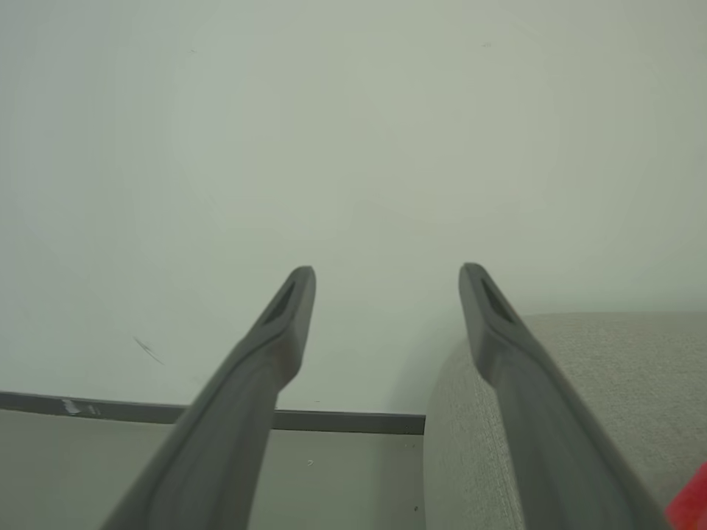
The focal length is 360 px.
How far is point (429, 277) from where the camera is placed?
47.3 centimetres

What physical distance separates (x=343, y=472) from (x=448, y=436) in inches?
12.68

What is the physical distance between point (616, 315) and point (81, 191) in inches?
25.37

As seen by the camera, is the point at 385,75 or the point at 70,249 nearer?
the point at 385,75

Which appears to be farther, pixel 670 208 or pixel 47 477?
pixel 47 477

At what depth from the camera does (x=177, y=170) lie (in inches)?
17.60

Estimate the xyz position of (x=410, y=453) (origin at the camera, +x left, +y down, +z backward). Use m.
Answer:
(-0.093, 0.303, -0.584)

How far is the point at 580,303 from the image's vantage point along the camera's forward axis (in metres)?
0.463

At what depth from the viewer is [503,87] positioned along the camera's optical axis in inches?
14.15

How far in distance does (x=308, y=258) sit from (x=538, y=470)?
434 mm

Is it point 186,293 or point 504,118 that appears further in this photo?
point 186,293

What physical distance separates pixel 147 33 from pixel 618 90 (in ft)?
1.587

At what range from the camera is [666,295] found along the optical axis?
0.442 m

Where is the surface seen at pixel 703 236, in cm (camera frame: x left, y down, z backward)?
(-41.0, -3.3, -40.0)

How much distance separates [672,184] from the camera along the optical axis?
0.379m

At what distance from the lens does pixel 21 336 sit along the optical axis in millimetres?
612

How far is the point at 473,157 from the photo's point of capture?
396 millimetres

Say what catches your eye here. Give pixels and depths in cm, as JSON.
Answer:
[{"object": "dark skirting board", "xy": [116, 408], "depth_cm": 66.3}, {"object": "seat", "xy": [632, 368], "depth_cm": 27.0}]
